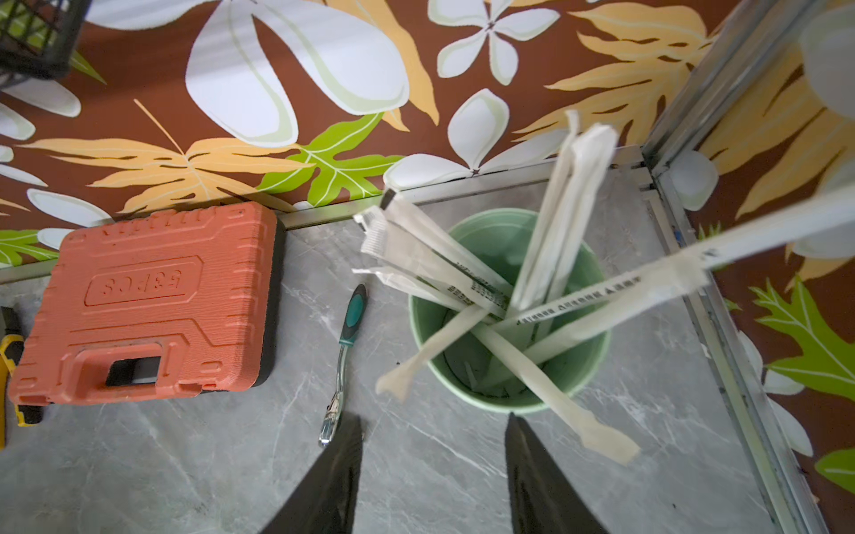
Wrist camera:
(1) What is the 3D position of the green cup relative to the camera, given as x, y, z in cm with axes x right, y down, z forward?
Solution: [4.6, -2.1, 19.9]
(2) What move, in cm along the camera axes (x right, y down, z forward), would bring the gripper's fingertips exactly to the green handle?
Solution: [-7.3, -1.4, 22.4]
